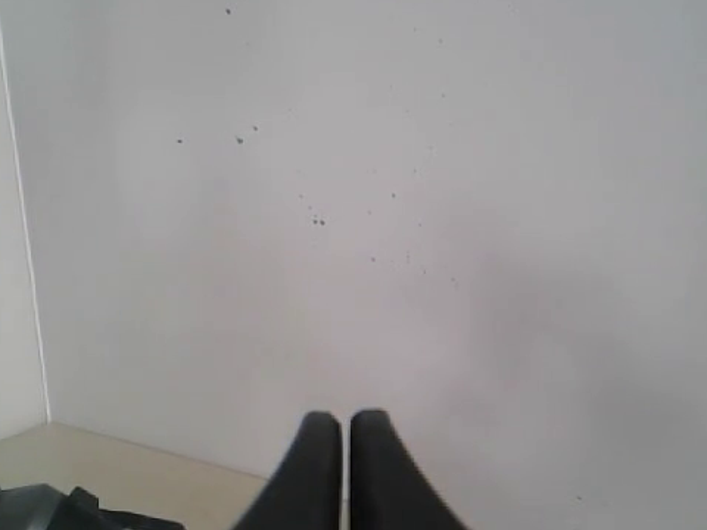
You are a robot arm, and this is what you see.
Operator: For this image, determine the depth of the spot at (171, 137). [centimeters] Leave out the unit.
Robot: 89.9
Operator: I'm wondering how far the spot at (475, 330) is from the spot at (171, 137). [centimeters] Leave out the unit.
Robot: 44.7
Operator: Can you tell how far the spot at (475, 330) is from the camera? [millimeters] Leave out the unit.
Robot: 723
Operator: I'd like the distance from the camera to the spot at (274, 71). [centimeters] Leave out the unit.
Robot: 79.3
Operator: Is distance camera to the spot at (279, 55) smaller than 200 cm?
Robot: yes
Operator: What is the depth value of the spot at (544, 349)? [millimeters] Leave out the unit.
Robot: 687
